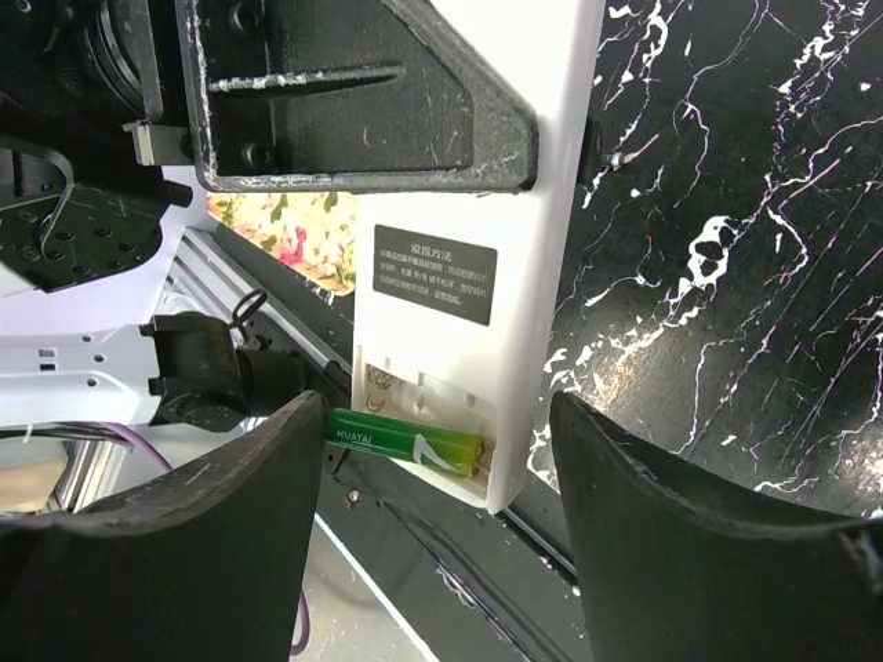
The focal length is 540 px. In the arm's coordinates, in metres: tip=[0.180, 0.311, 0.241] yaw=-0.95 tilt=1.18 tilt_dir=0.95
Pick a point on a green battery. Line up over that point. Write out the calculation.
Green battery: pixel (431, 447)
Where the gripper would land: (440, 407)
Offset right in the picture ~ 0.005 m
Offset up in the picture ~ -0.011 m
Picture right, in the arm's axes = (cos(yaw), sin(yaw)) = (cos(-0.95), sin(-0.95)) = (0.582, -0.813)
Picture up, in the arm's axes = (-sin(yaw), cos(yaw)) = (0.813, 0.582)
Move = offset right * picture right + offset up * picture up = 0.005 * (0.582, -0.813) + (-0.011) * (0.813, 0.582) = (-0.006, -0.010) m
Target = tip + move = (0.180, 0.311) + (-0.006, -0.010) = (0.174, 0.301) m
Distance to move = sqrt((-0.006)**2 + (-0.010)**2) = 0.012 m
Already lined up (within 0.02 m)? 0.012 < 0.02, so yes
